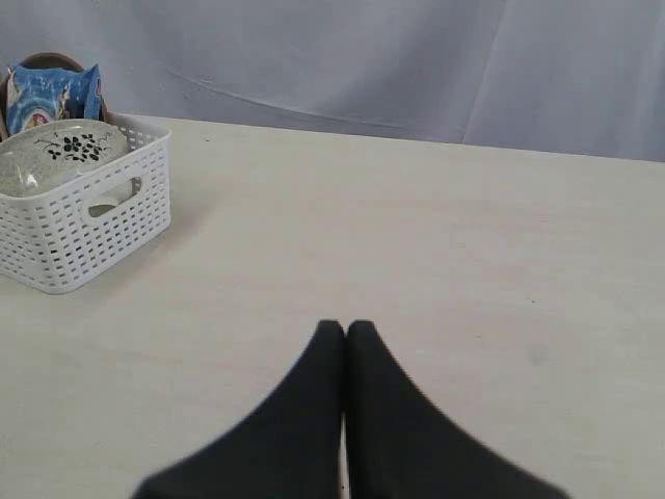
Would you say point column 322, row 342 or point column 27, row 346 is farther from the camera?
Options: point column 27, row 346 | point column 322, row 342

point column 27, row 346

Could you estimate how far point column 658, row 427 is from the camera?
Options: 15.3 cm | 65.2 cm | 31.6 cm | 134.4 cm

31.6 cm

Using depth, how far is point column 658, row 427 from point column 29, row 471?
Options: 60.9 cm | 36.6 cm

36.6 cm

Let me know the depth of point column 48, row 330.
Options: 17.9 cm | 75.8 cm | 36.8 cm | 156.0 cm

36.8 cm

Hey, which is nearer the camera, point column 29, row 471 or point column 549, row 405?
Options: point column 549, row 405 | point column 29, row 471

point column 29, row 471

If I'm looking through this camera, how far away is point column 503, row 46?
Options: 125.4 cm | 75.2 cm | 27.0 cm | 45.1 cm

75.2 cm

